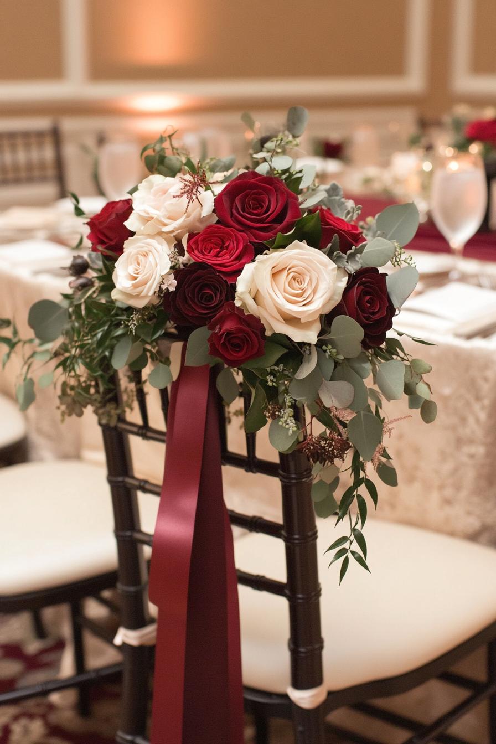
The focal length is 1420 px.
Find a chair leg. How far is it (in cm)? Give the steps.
Pixel: (79, 657)
Edge pixels: (75, 603), (84, 717)
Apparent span = sqrt((84 - 75)^2 + (717 - 603)^2) = 114 px
Actual span: about 19.7 cm
Depth = focal length * actual span / apparent span = 1420 * 19.7 / 114 = 245.4 cm
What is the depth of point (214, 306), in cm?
155.8
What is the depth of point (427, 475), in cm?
207.7
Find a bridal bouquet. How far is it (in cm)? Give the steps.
Pixel: (248, 308)
Edge pixels: (77, 211), (434, 404)
Apparent span = sqrt((434 - 77)^2 + (404 - 211)^2) = 406 px
Actual span: about 45.4 cm
Depth = focal length * actual span / apparent span = 1420 * 45.4 / 406 = 158.8 cm
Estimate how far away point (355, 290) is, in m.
1.533
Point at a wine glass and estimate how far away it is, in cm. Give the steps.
Pixel: (457, 199)
Edge pixels: (457, 151), (457, 278)
Apparent span = 278 - 151 = 127 px
Actual span: about 21.1 cm
Depth = focal length * actual span / apparent span = 1420 * 21.1 / 127 = 235.9 cm
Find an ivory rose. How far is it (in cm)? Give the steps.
Pixel: (292, 289)
Edge pixels: (236, 296), (345, 283)
Apparent span = sqrt((345 - 236)^2 + (296 - 283)^2) = 110 px
Actual span: about 11.8 cm
Depth = focal length * actual span / apparent span = 1420 * 11.8 / 110 = 152.3 cm
